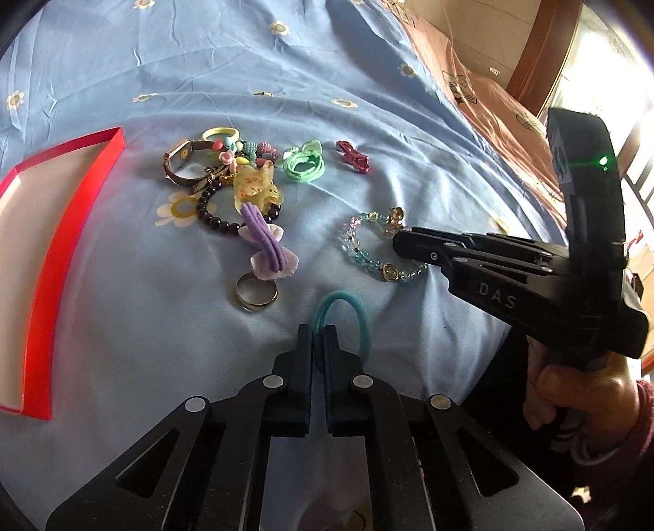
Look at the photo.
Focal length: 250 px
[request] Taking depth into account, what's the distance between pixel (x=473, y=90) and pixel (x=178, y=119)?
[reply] Around 1.100 m
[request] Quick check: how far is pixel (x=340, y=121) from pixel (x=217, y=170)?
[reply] Around 0.174 m
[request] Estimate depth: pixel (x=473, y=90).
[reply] Around 0.696 m
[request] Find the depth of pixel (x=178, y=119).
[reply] Around 0.227 m
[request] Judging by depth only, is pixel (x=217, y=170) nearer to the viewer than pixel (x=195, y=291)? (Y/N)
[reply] N
